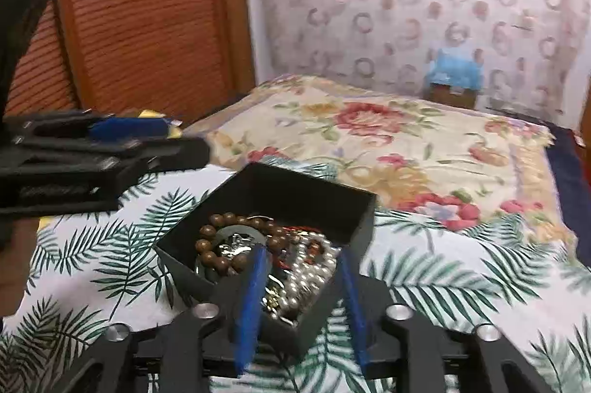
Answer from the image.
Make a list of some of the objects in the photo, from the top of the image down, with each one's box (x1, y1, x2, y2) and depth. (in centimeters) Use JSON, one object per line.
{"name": "floral bedspread", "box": [187, 76, 573, 242], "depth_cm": 82.4}
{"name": "black open box", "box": [155, 163, 376, 359], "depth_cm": 25.1}
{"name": "brown bead bracelet", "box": [195, 213, 289, 276], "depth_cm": 22.3}
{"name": "white pearl necklace", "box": [263, 231, 340, 325], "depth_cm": 20.4}

